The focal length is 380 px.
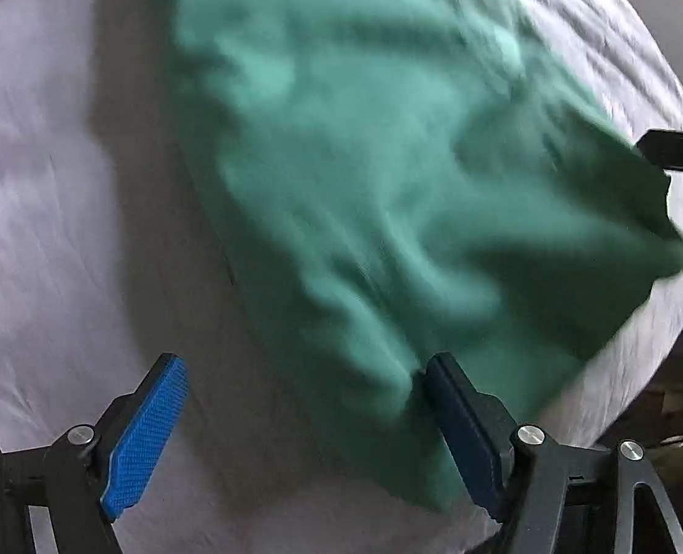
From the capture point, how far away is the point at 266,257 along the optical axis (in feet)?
0.399

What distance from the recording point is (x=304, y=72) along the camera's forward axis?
0.446 ft

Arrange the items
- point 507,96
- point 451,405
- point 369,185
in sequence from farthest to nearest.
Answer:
point 507,96 → point 369,185 → point 451,405

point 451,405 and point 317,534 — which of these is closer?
point 451,405

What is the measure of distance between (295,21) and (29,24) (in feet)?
0.608

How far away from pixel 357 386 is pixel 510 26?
0.228 metres

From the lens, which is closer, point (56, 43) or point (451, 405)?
point (451, 405)

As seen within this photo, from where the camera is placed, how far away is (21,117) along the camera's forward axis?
0.134 m

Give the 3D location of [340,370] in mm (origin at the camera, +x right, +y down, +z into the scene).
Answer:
(0, 30, 117)

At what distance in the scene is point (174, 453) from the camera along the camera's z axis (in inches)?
5.50

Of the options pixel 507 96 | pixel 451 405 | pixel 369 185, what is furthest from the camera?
pixel 507 96

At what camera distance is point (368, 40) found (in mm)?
148

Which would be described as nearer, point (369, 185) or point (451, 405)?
point (451, 405)

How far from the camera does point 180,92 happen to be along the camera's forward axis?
0.127 meters

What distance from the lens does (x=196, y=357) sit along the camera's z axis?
0.487 ft

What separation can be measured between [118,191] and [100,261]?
34 mm

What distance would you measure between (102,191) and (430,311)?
14.9cm

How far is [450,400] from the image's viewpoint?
101 millimetres

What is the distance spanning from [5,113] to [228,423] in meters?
0.205

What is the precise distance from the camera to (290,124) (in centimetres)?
12.7

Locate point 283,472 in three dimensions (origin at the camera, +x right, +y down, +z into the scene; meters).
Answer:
(-0.024, 0.088, 0.152)

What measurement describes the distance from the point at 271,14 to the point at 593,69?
0.344m

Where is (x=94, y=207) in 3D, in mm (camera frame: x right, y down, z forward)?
(-111, -30, 142)
